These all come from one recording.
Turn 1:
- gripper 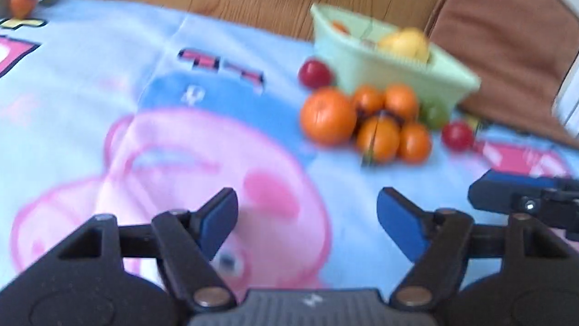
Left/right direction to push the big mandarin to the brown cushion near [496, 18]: right.
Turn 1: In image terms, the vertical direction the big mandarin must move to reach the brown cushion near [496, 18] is up.
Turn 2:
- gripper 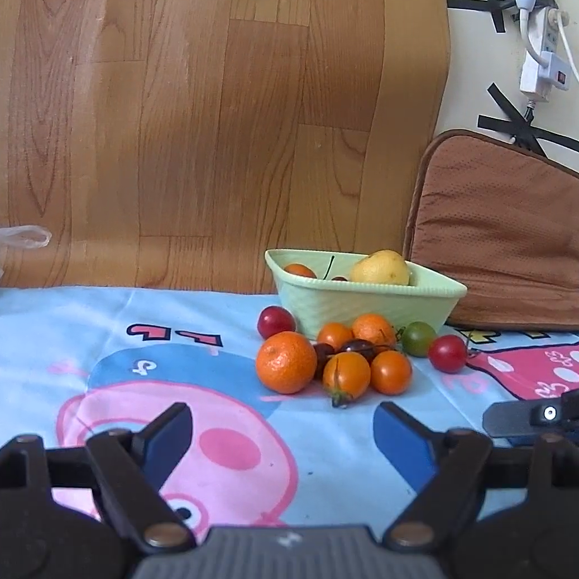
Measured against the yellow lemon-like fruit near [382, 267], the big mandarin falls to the left in the image.
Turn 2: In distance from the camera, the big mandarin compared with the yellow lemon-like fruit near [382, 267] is closer.
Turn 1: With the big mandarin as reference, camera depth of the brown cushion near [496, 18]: farther.
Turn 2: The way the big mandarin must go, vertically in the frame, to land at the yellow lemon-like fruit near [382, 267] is up.
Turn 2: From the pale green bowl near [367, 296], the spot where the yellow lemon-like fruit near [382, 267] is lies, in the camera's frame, 36 millimeters right, 34 millimeters up and 102 millimeters forward.
